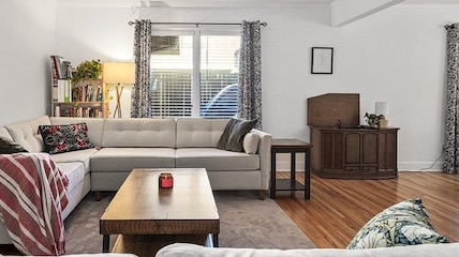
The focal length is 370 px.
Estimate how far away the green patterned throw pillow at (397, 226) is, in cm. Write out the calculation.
Edge pixels: (346, 246), (448, 239)
True span ≈ 27.1 cm
Span in pixels = sqrt((448 - 346)^2 + (246 - 239)^2) = 102 px
Depth = focal length * true span / span in pixels = 370 * 27.1 / 102 = 98.3 cm
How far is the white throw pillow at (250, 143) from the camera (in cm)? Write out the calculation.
Edge pixels: (254, 130), (248, 154)
True span ≈ 27.6 cm
Span in pixels = sqrt((254 - 248)^2 + (154 - 130)^2) = 25 px
Depth = focal length * true span / span in pixels = 370 * 27.6 / 25 = 408.5 cm
